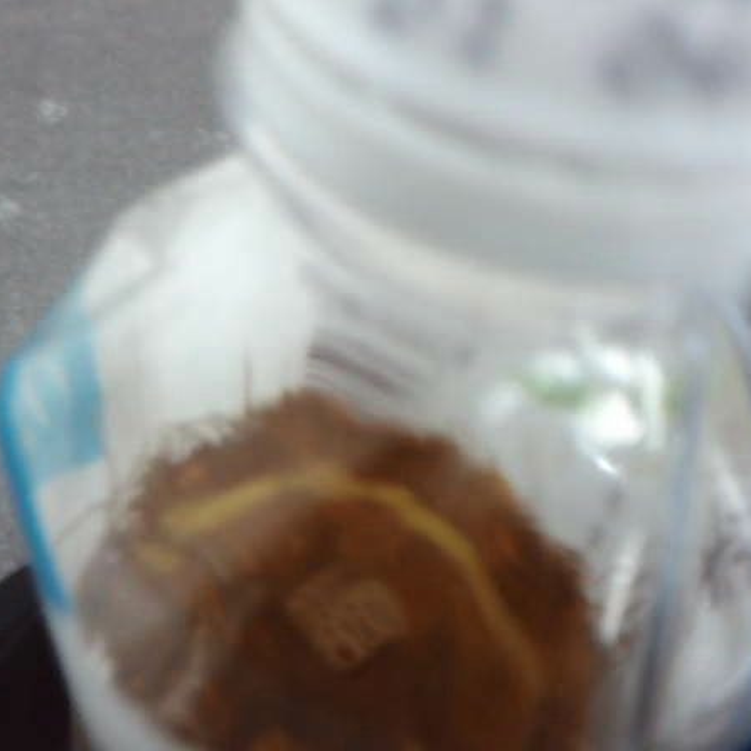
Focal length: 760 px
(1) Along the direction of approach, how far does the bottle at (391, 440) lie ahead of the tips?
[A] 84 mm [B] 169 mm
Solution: [B]
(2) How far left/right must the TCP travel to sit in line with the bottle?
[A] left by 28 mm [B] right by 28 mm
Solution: [B]
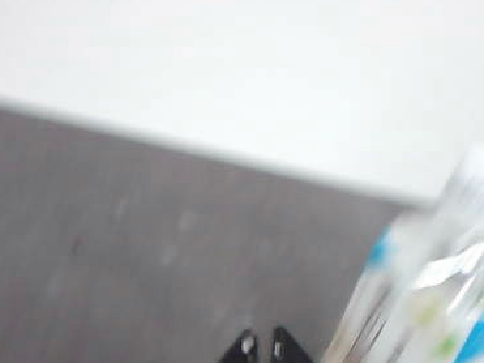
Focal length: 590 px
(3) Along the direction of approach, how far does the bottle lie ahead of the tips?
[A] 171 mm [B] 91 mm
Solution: [B]
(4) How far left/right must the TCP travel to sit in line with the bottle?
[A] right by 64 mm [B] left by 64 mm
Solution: [A]
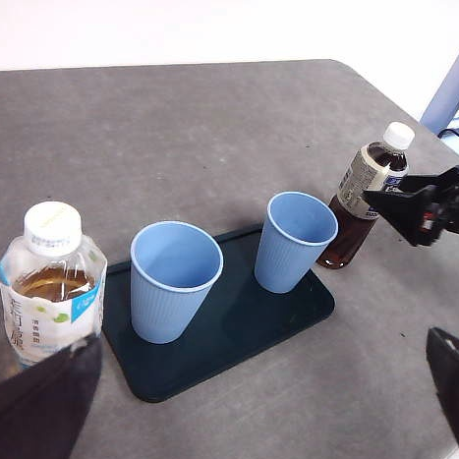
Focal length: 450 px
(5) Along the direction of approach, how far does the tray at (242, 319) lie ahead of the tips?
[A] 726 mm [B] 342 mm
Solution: [B]
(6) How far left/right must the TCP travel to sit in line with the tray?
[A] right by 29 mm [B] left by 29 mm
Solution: [B]
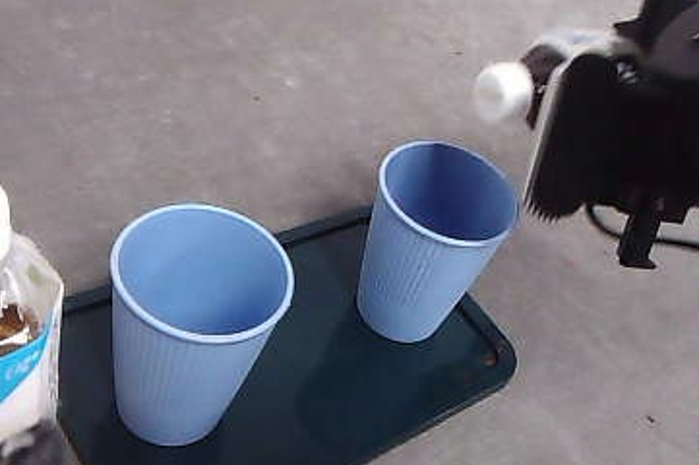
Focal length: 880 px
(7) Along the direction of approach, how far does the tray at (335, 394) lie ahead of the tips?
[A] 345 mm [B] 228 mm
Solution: [A]
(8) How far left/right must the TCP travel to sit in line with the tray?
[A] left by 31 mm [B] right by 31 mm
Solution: [A]
